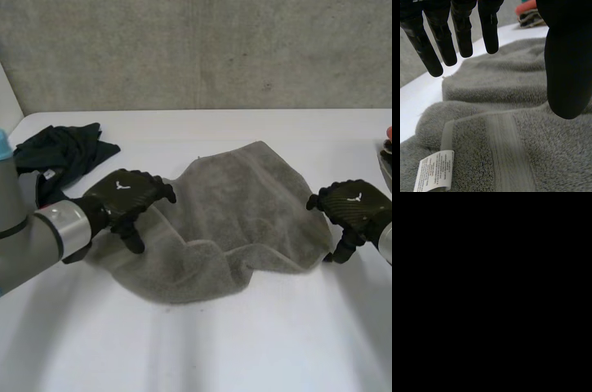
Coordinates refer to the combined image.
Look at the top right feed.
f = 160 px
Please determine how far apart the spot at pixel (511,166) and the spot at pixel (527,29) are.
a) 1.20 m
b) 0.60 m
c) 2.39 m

b) 0.60 m

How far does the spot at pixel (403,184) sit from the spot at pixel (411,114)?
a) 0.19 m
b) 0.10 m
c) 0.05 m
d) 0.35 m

a) 0.19 m

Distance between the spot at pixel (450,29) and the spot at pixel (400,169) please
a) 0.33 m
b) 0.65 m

b) 0.65 m

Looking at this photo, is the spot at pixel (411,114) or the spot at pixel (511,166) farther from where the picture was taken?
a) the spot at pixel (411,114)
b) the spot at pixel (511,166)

a) the spot at pixel (411,114)

